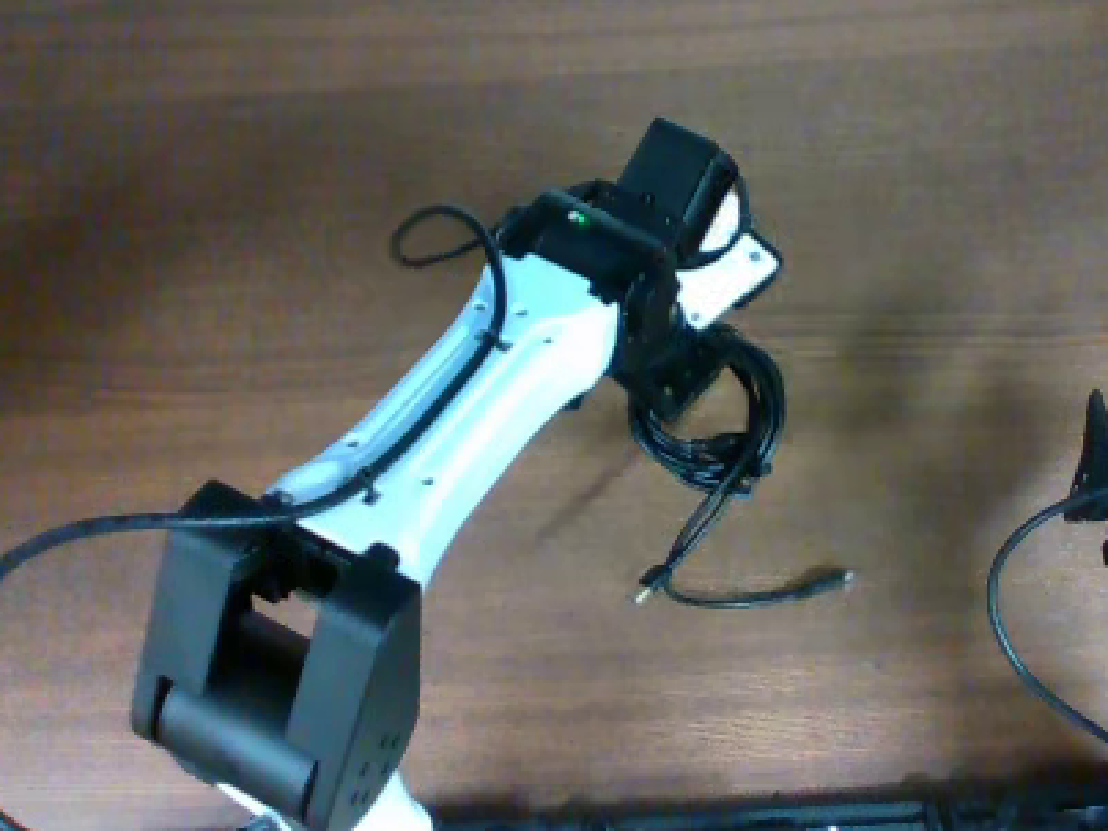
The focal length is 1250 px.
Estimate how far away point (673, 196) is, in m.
0.653
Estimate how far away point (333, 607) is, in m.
0.435
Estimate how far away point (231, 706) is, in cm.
46.7
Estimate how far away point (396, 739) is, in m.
0.492
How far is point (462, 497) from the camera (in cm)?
50.3
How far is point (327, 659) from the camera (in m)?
0.440
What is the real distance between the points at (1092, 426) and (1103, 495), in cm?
7.1
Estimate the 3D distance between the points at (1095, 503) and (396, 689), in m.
0.420
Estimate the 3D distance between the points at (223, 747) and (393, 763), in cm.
6.8
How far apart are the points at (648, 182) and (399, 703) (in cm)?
30.0
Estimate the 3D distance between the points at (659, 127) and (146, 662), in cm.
35.6
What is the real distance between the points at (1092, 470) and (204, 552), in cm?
48.1
